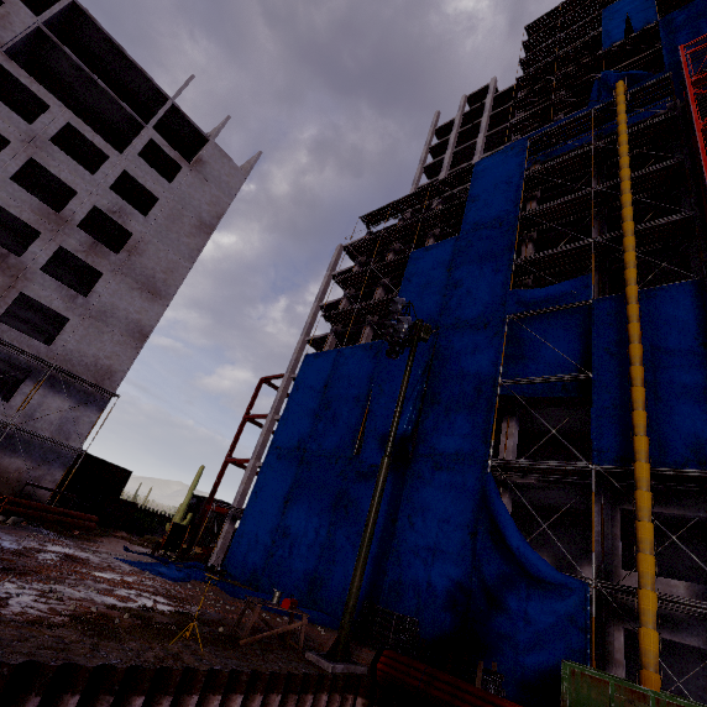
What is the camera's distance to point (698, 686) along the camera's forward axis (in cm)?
1358

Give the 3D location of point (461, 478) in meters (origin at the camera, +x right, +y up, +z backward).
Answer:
(4.87, -5.64, -17.37)

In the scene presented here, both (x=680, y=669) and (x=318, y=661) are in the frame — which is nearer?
(x=318, y=661)

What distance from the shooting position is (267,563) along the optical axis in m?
21.8

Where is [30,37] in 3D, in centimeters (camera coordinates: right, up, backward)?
(-2199, 2146, -2845)

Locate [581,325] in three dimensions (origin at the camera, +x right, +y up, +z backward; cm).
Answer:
(1072, 127, -1835)

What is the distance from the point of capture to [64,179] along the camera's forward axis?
27.7 meters

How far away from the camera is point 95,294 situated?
28.0 meters

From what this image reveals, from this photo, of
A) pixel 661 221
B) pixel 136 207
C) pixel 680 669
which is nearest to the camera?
pixel 680 669

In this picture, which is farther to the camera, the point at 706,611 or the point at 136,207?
the point at 136,207

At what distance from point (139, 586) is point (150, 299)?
22971mm

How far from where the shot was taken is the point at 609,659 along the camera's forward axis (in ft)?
41.0

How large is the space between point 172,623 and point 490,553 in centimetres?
1122

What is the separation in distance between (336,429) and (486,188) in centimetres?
1985

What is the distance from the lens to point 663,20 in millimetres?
32813

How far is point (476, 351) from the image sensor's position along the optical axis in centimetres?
2081

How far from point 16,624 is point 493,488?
49.0 ft

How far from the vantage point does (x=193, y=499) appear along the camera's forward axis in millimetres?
42156

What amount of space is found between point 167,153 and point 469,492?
3454 cm

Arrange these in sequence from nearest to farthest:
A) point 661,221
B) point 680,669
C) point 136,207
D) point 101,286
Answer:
point 680,669 < point 661,221 < point 101,286 < point 136,207

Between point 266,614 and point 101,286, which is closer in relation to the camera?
point 266,614

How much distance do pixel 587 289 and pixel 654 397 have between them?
6.31 m

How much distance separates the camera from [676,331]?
15207 mm
